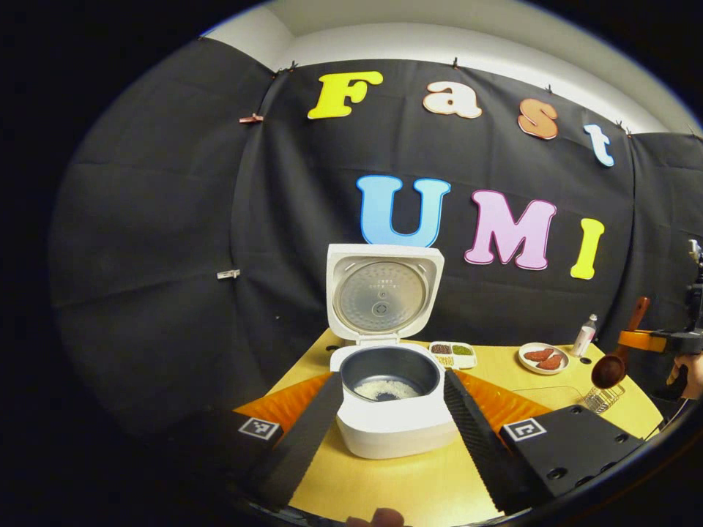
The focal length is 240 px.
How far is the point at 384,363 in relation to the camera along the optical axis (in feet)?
1.693

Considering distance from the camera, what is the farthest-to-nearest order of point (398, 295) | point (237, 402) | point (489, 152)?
point (237, 402)
point (489, 152)
point (398, 295)

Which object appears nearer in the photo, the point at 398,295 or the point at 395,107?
the point at 398,295

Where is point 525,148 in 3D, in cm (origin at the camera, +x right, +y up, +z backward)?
(63.6, 52.0, -60.6)

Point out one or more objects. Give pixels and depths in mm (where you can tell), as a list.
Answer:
- small wire holder (604,399)
- yellow table (426,483)
- white rice cooker (395,410): 281 mm

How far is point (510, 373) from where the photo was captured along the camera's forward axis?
20.78 inches

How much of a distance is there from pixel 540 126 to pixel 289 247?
118.1 centimetres

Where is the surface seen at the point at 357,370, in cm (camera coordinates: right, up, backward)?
(0.6, -28.2, -49.4)

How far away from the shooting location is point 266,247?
0.897 meters

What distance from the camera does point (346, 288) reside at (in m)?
0.481

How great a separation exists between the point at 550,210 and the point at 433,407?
856 millimetres

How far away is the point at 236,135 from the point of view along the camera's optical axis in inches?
29.13

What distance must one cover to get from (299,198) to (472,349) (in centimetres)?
88.3

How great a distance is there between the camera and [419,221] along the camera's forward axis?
0.776 m

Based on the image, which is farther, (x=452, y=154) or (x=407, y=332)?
(x=452, y=154)

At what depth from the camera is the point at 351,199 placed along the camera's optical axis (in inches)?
31.58

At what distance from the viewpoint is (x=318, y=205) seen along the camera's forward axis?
83.6 centimetres

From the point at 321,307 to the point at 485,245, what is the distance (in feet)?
2.261
